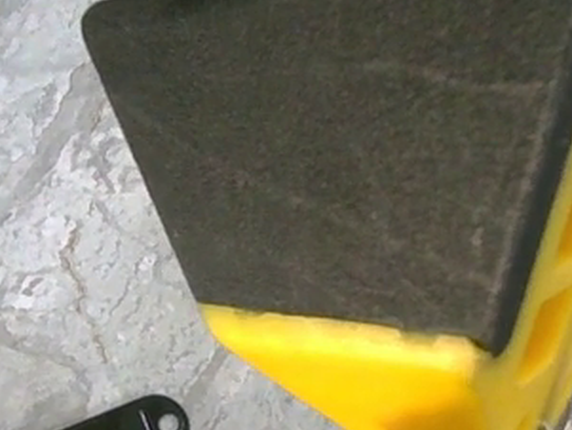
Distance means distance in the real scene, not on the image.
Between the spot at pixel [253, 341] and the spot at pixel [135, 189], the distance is 19 centimeters.
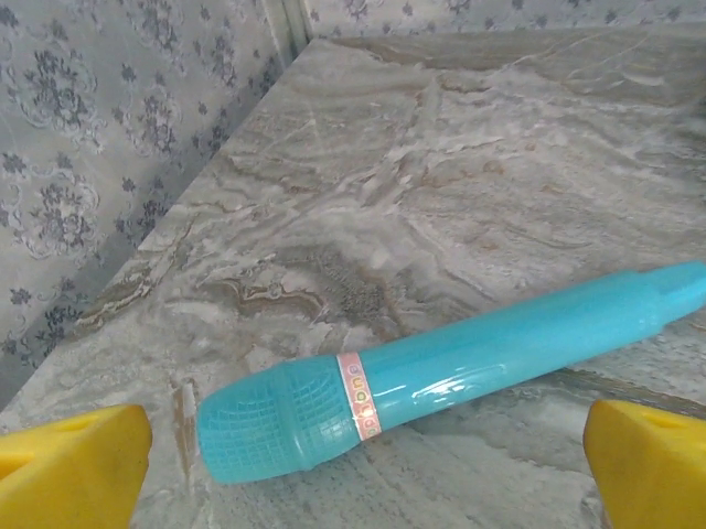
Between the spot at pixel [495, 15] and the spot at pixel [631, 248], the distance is 34 centimeters.
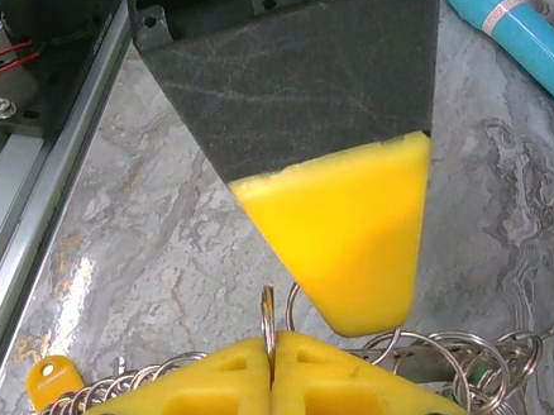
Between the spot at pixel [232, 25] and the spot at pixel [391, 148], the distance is 4 centimeters.
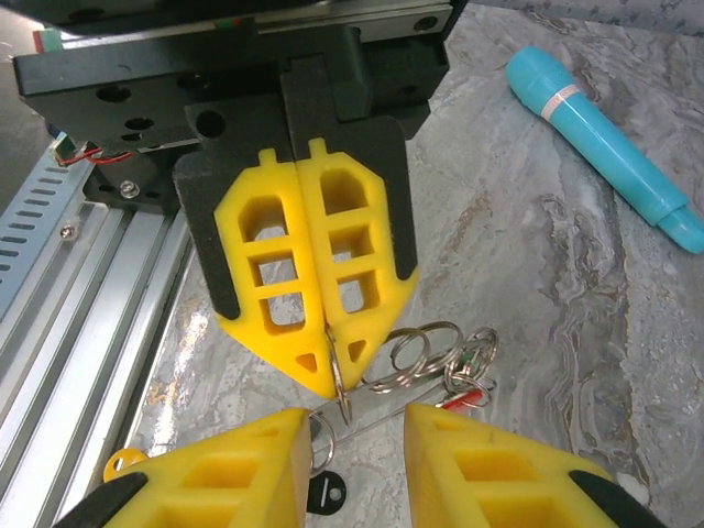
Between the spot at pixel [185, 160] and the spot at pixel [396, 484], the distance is 22 centimeters.
